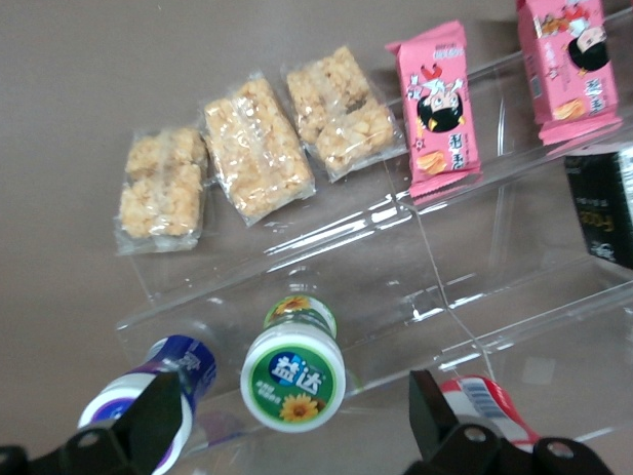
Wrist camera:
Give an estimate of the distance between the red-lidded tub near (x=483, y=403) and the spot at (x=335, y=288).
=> 191 millimeters.
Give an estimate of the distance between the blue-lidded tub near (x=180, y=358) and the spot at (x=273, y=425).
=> 84 millimeters.
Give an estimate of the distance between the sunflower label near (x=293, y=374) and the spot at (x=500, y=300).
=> 249 millimeters.
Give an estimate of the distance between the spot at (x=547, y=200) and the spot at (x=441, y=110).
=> 153 millimeters.
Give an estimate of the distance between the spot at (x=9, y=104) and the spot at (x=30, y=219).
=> 105 millimeters.
